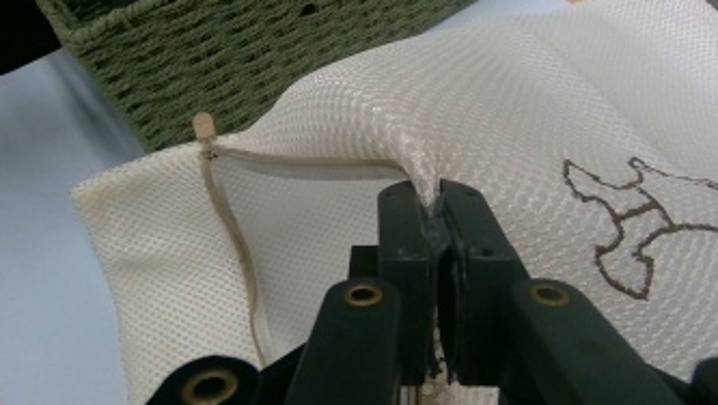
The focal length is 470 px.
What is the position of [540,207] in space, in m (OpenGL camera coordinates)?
(0.067, -0.002, -0.169)

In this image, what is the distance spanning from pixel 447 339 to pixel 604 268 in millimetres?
107

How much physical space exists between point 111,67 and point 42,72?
0.741ft

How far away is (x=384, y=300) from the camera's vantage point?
0.07 metres

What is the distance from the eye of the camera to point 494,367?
0.08 m

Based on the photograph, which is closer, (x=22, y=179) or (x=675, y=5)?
(x=675, y=5)

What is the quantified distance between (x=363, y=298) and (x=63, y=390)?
0.28 meters

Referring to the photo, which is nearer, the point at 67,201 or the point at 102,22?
the point at 102,22

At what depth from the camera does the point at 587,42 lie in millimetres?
325

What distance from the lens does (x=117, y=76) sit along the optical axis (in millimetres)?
277

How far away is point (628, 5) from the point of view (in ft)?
1.10

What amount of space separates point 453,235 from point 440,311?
0.049ft

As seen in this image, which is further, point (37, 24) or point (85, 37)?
point (37, 24)

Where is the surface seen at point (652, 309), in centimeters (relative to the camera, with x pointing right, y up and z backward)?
(10.4, -3.8, -16.1)

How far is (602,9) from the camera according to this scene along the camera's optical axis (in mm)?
338

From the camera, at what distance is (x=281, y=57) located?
12.83 inches

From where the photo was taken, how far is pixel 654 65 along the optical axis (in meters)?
0.31
